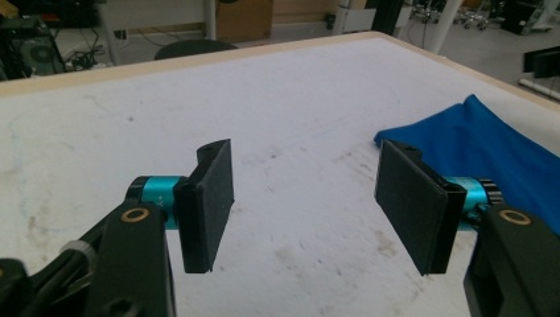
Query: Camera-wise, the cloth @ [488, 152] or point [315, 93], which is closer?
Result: cloth @ [488, 152]
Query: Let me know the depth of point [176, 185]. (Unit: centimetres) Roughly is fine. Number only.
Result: 8
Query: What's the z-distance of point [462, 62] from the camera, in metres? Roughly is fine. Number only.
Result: 2.53
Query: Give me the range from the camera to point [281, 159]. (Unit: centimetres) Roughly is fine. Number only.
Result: 27
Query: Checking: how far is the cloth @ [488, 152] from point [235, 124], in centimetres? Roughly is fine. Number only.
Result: 27
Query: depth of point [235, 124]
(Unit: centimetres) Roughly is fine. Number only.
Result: 30
